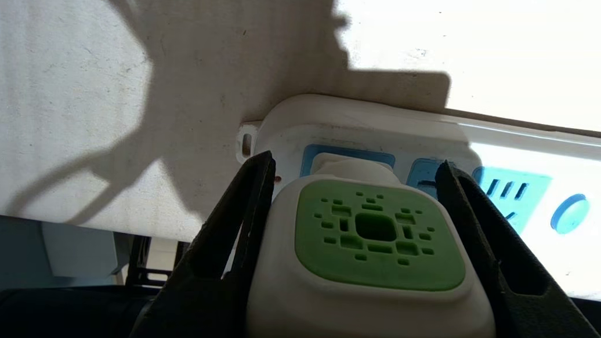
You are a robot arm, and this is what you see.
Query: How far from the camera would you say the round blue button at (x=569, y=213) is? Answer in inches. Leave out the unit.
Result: 6.3
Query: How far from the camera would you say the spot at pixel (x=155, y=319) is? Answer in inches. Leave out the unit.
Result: 2.6
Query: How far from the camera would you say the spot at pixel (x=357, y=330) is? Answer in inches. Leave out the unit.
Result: 2.5
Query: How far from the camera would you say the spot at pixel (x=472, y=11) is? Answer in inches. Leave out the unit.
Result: 5.6
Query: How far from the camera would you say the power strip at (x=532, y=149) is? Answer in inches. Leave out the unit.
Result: 5.9
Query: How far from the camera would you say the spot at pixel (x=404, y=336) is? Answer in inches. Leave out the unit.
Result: 2.5
